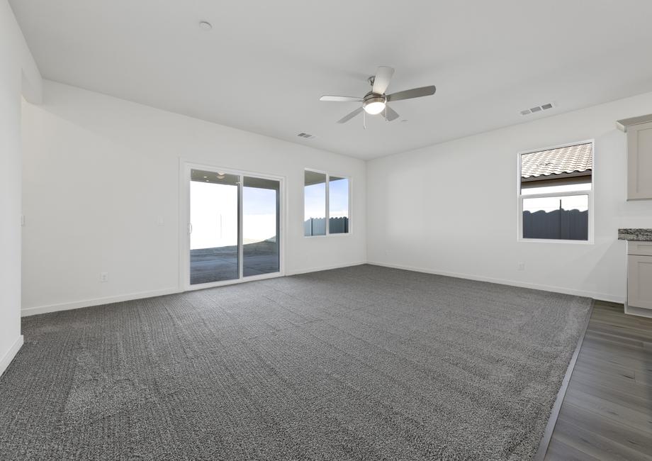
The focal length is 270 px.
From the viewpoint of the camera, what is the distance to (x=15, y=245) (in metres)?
2.34

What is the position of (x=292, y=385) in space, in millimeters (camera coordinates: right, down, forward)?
(-232, 1069, 1858)

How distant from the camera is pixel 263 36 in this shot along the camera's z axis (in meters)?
2.56

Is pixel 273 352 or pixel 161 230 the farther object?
pixel 161 230

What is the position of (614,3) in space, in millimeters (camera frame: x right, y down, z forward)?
(2299, -1813, 2148)

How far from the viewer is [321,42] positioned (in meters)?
2.62

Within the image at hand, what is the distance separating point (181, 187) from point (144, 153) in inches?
26.6

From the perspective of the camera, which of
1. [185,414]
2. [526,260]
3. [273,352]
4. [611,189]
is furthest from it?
[526,260]

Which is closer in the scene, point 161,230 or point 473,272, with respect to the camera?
point 161,230

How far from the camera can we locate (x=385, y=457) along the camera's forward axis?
4.18 feet

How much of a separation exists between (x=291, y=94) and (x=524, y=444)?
4025mm

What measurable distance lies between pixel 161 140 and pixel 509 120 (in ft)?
18.6

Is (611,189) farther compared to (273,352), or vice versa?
(611,189)

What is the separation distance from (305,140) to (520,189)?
4162 mm

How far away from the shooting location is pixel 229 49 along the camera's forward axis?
9.04 ft

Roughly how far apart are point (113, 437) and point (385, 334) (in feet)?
7.10

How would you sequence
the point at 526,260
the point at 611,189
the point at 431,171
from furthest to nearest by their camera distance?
the point at 431,171
the point at 526,260
the point at 611,189

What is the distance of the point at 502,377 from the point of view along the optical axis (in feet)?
6.44

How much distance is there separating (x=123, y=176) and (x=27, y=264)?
149 centimetres

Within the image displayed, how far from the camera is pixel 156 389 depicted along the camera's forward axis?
1.81 metres

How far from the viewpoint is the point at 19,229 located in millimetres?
2416

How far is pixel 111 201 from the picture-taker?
3744mm

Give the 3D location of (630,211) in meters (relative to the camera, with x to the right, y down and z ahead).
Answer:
(4.22, -0.26, 3.73)
